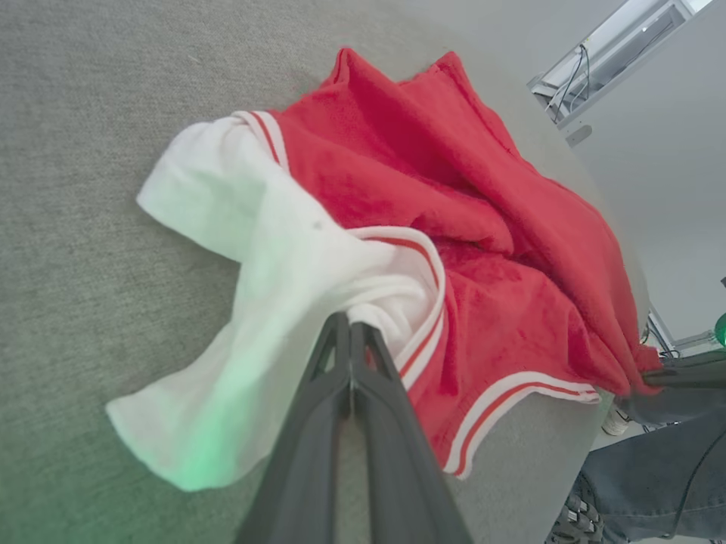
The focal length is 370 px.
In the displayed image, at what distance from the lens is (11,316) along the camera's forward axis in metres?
0.101

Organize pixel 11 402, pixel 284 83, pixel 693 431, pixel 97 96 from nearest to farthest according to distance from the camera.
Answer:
pixel 11 402, pixel 97 96, pixel 284 83, pixel 693 431

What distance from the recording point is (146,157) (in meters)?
0.143

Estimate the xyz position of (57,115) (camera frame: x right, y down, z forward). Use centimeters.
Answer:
(-11.4, -5.9, 13.1)

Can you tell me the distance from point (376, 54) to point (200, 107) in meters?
0.180

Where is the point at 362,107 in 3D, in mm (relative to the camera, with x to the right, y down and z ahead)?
(0, -99, 220)

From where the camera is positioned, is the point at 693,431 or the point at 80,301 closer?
the point at 80,301

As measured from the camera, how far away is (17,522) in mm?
87

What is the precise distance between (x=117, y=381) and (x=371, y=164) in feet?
0.472

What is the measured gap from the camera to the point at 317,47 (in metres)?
0.251

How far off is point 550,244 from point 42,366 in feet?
0.873

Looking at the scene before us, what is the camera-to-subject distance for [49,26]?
14.6cm

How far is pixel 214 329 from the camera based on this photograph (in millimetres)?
131

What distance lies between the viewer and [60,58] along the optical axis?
142mm

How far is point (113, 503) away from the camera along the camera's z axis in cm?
10.0

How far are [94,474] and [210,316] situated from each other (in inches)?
2.18

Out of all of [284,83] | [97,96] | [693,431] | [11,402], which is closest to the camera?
[11,402]

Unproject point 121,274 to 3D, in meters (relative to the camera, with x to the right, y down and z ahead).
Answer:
(-0.080, 0.001, 0.121)

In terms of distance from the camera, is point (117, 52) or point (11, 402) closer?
point (11, 402)

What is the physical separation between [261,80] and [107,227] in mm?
123

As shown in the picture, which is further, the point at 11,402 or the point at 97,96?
the point at 97,96

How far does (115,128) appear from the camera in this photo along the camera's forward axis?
141 millimetres

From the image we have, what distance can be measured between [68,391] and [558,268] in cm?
26.8
